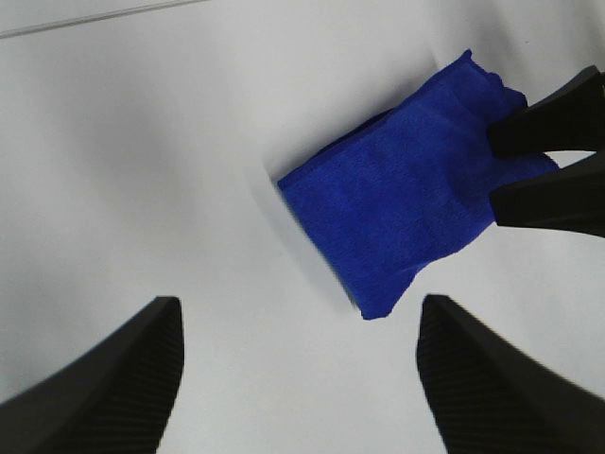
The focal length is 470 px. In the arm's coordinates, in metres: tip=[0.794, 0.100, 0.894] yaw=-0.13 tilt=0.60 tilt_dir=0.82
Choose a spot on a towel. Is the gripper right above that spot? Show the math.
Towel: pixel (406, 218)
Where the gripper would land: (190, 288)
Offset right in the image ≈ 0.130 m
Offset up in the image ≈ 0.045 m
Image right, in the arm's axes = (cos(yaw), sin(yaw)) = (cos(-0.13), sin(-0.13)) = (0.992, -0.130)
Image up, in the arm's axes = (-sin(yaw), cos(yaw)) = (0.130, 0.992)
Move = offset right × image right + offset up × image up = 0.130 × (0.992, -0.130) + 0.045 × (0.130, 0.992) = (0.135, 0.028) m
New position = tip + move = (0.794, 0.100) + (0.135, 0.028) = (0.929, 0.128) m
Length of the move = √(0.135² + 0.028²) = 0.138 m
Lined up (within 0.02 m)? 0.138 ≥ 0.02, so no
